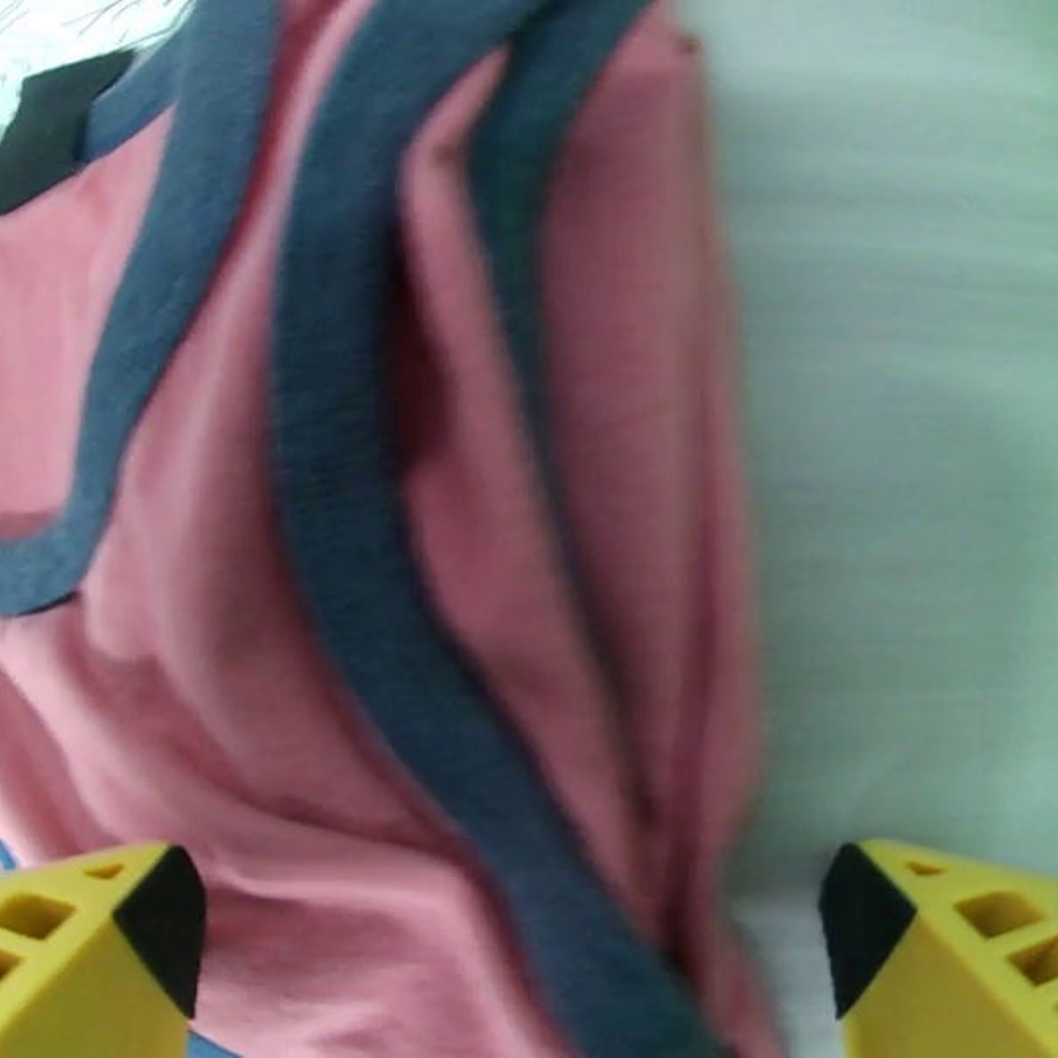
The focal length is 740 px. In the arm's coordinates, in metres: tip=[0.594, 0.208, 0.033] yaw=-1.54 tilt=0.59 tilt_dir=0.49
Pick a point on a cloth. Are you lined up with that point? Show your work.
Cloth: pixel (253, 508)
Where the gripper would land: (568, 865)
Gap right in the picture ≈ -0.038 m
Gap up in the picture ≈ 0.054 m
Picture right, in the arm's axes = (cos(yaw), sin(yaw)) = (cos(-1.54), sin(-1.54)) = (0.031, -1.000)
Picture up, in the arm's axes = (-sin(yaw), cos(yaw)) = (1.000, 0.031)
Move = gap right × picture right + gap up × picture up = -0.038 × (0.031, -1.000) + 0.054 × (1.000, 0.031) = (0.053, 0.040) m
Goal = tip + move = (0.594, 0.208) + (0.053, 0.040) = (0.647, 0.248) m
Distance to move = √(0.053² + 0.040²) = 0.066 m
Lined up (within 0.02 m)? 0.066 ≥ 0.02, so no
